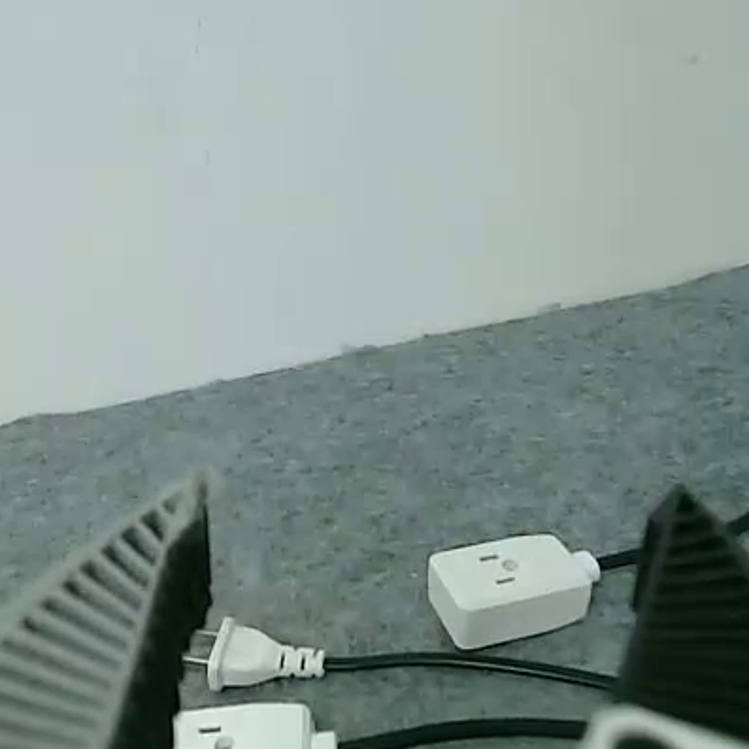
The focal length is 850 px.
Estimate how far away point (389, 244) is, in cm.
47.8
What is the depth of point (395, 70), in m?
0.438
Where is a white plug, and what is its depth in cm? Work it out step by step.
Location: (502, 591)
Edge pixels: (432, 605), (599, 571)
Apparent size = √((599 − 432)² + (605 − 571)²) = 170 px
Physical size ≈ 6.0 cm
Depth = focal length × physical size / apparent size = 850 × 6.0 / 170 = 30.0 cm
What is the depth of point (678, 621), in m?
0.093
